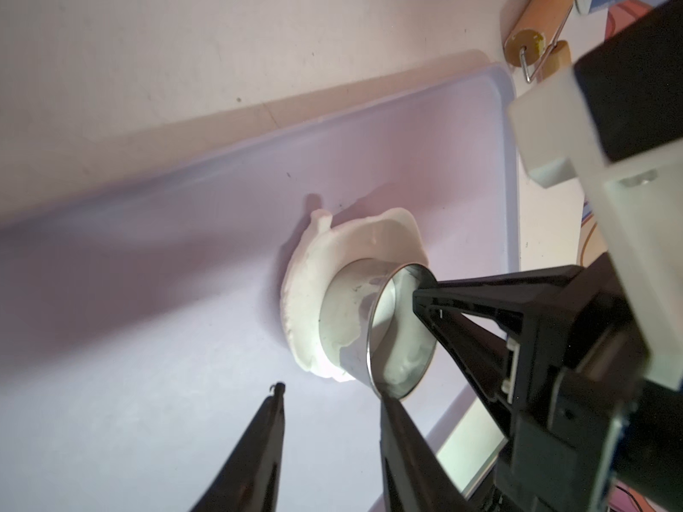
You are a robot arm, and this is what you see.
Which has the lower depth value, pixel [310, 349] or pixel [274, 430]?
Pixel [274, 430].
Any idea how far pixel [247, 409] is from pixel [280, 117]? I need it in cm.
13.5 centimetres.
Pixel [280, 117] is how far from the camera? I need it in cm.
12.9 centimetres.
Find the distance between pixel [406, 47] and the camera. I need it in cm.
17.0 centimetres.
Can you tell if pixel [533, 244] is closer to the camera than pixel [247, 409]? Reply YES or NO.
NO.
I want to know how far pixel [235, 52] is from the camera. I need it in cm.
11.3 centimetres.
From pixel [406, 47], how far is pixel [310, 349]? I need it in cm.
17.3 centimetres.
